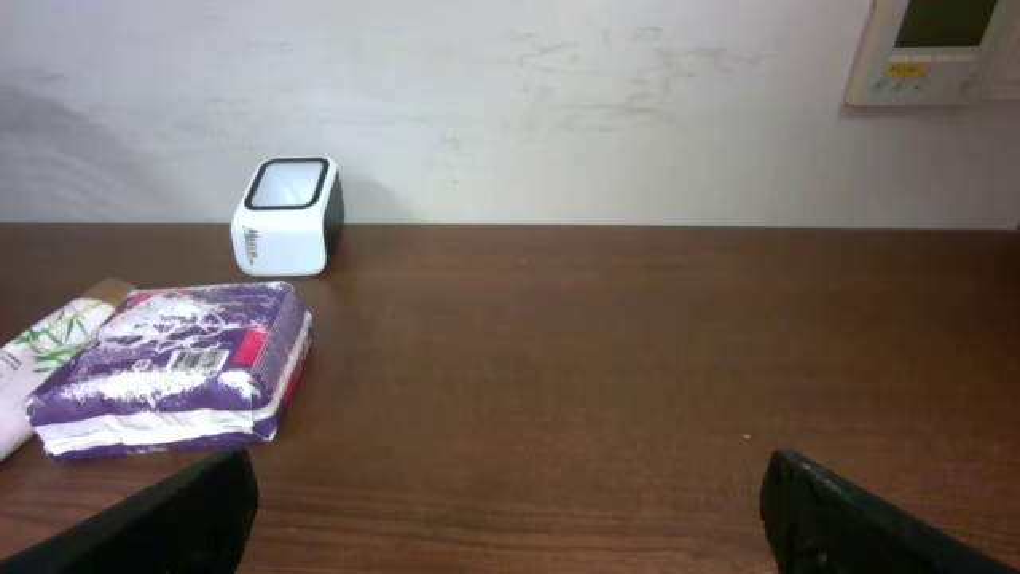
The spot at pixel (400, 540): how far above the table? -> 0.0 cm
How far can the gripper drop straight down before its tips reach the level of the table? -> 17.0 cm
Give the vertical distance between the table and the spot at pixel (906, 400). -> 0.0 cm
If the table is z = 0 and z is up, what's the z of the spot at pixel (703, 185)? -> 5.1 cm
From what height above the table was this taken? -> 24.7 cm
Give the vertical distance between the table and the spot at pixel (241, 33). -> 21.5 cm
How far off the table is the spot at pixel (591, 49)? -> 19.6 cm
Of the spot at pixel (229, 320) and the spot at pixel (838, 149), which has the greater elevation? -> the spot at pixel (838, 149)
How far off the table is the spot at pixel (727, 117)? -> 12.8 cm
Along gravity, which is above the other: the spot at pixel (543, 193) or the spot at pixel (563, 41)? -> the spot at pixel (563, 41)
